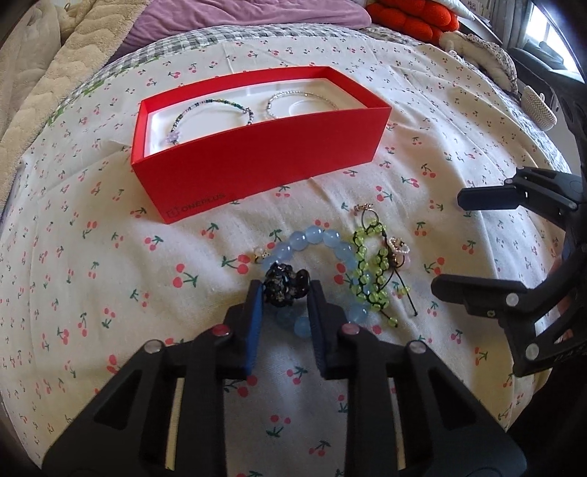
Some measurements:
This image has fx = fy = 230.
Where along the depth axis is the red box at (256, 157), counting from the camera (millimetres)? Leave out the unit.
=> 130
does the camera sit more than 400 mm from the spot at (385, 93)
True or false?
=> false
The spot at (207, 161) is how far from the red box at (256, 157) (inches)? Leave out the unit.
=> 1.2
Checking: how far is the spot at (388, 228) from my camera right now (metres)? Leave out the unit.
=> 0.149
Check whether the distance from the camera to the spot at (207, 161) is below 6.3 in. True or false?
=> true
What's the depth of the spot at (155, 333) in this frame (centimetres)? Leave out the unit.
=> 10.3
